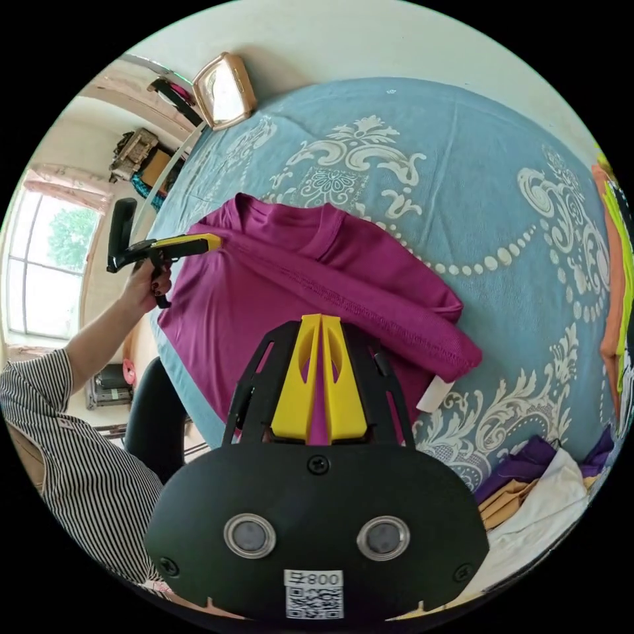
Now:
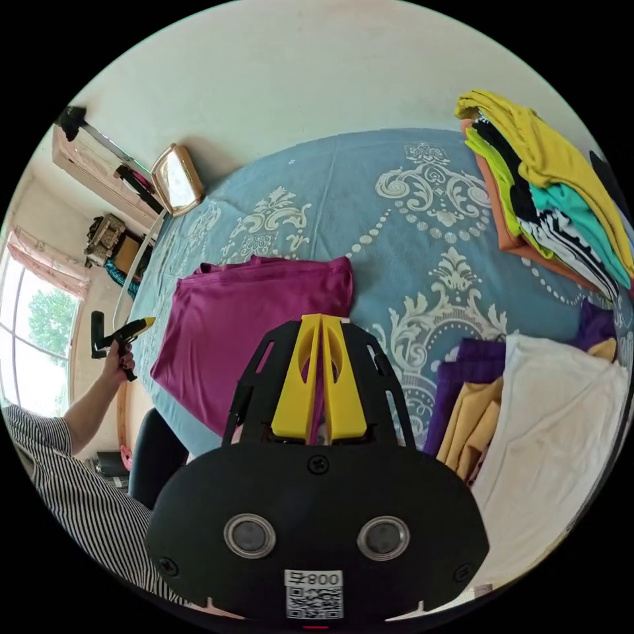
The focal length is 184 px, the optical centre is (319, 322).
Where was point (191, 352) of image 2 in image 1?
[210, 313]
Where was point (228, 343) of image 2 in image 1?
[262, 324]
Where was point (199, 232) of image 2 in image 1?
[242, 150]
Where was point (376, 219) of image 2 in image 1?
[518, 231]
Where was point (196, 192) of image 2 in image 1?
[246, 105]
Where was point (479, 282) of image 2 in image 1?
[574, 379]
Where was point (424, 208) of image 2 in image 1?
[565, 250]
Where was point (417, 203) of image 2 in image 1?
[560, 237]
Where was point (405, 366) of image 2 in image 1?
[480, 446]
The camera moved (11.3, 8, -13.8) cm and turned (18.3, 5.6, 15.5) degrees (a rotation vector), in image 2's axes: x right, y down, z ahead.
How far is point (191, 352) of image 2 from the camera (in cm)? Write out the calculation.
Same point in image 1: (210, 313)
Lens distortion: too large to triangulate
Depth ~ 47.7 cm
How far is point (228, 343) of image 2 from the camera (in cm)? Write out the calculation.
Same point in image 1: (262, 324)
Lens distortion: too large to triangulate
Depth ~ 42.3 cm
